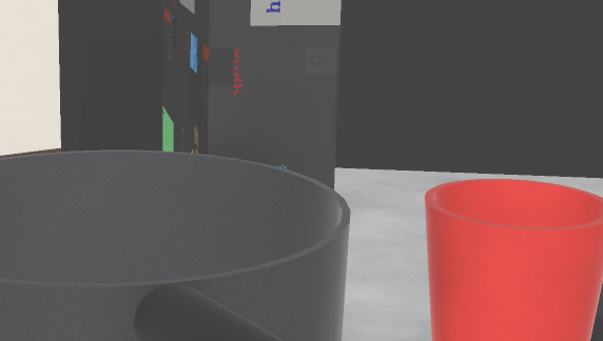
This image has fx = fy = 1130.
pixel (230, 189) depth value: 474 mm
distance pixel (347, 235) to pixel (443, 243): 34 mm
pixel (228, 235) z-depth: 479 mm
